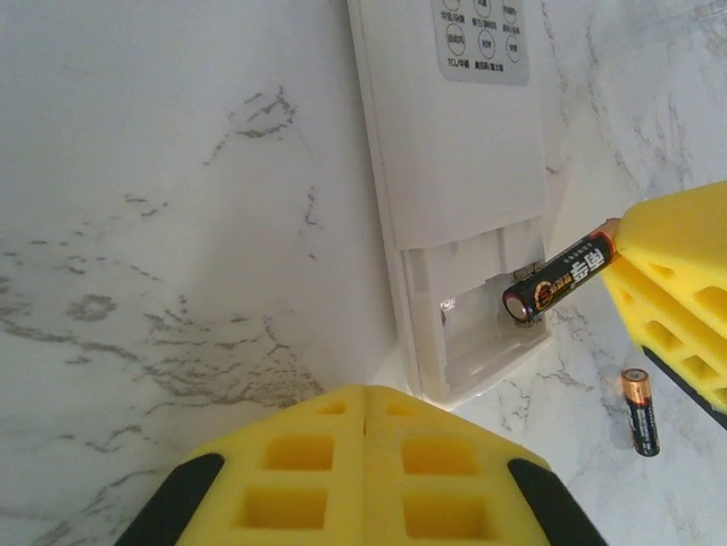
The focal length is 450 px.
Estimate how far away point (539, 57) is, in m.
0.147
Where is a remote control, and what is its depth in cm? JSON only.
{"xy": [454, 171], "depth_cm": 9.3}
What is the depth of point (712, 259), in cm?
9.8
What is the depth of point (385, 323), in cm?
10.3
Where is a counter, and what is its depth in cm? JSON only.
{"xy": [170, 228], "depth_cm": 7.2}
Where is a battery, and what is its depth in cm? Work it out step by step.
Pixel: (565, 276)
Edge pixels: (507, 312), (611, 242)
Size in pixels = √((611 − 507)² + (312 − 242)²) = 125 px
True size ≈ 3.5 cm
Depth = focal length × true size ÷ size in pixels = 450 × 3.5 ÷ 125 = 12.6 cm
